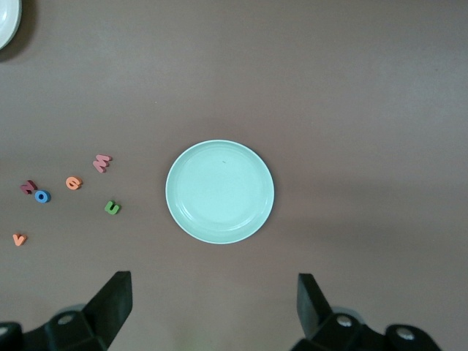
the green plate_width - 20 cm
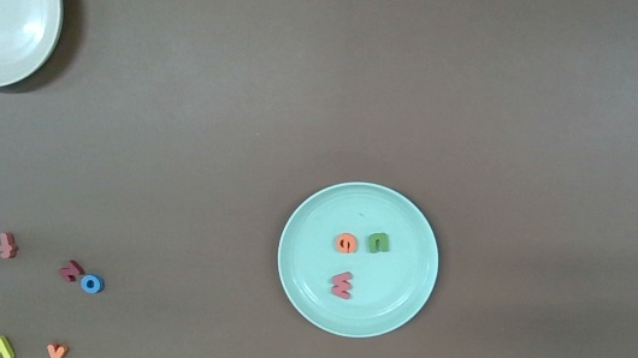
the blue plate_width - 20 cm
